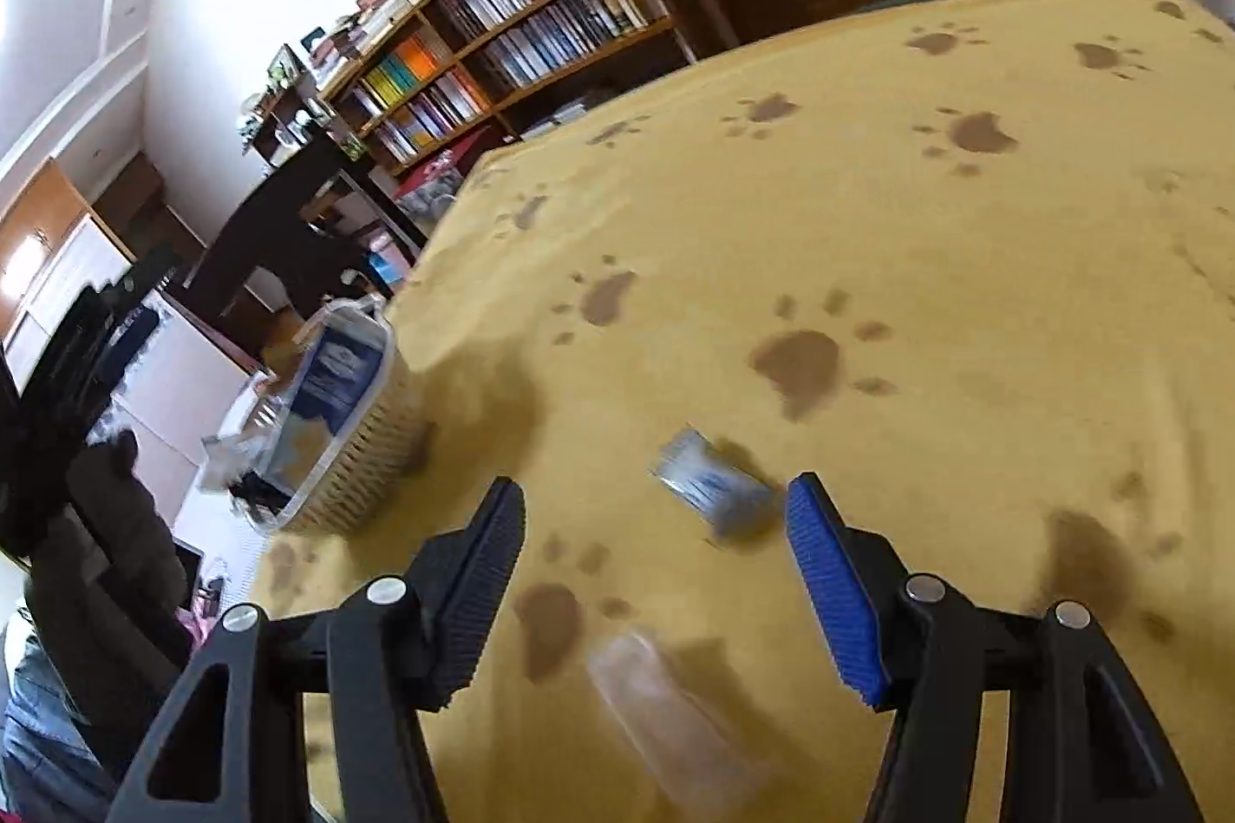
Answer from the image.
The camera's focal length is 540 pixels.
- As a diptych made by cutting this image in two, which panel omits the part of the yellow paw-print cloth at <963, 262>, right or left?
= left
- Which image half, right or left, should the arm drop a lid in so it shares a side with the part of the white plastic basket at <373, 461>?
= left
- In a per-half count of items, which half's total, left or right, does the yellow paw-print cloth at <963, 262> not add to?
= left
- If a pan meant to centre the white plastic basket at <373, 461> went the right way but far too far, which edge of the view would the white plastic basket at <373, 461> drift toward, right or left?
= right
